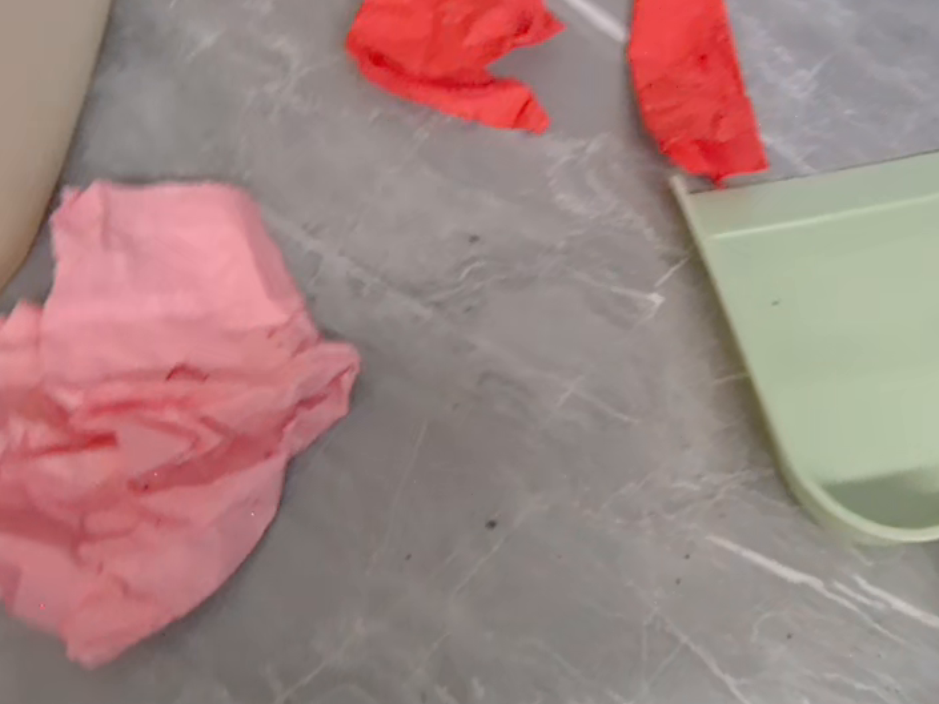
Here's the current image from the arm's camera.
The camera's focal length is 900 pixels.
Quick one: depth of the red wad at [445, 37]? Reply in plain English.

Maybe 28.6 centimeters.

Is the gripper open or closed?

Can't tell from this view

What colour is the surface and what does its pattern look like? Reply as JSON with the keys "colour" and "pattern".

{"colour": "grey", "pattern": "marble-like with white veins"}

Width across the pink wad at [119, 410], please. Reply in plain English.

8.2 centimeters wide.

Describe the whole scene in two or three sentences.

A crumpled pink piece of paper or cloth lies on the left of a grey marbled surface, with two red torn-looking pieces near the top. A pale green dustpan-like object is partly in view on the right, and a smooth beige shape fills the top left corner. A few small dark specks are scattered over the surface.

